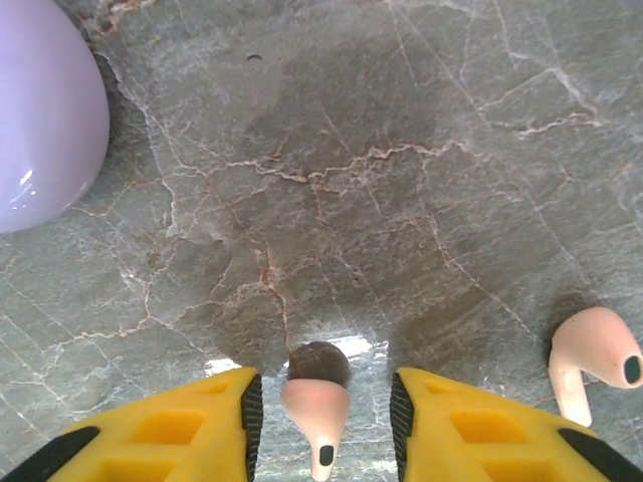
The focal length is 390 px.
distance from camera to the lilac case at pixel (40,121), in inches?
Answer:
It's about 2.5 in away.
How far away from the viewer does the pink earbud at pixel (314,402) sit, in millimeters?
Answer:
88 mm or so.
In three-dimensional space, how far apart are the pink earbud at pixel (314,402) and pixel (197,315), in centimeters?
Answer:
Roughly 3.5 cm in a straight line.
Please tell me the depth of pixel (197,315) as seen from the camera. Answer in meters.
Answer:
Estimated at 0.095 m.
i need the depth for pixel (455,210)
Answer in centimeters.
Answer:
That's 8.2 cm.
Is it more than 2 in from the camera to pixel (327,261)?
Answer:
Yes.
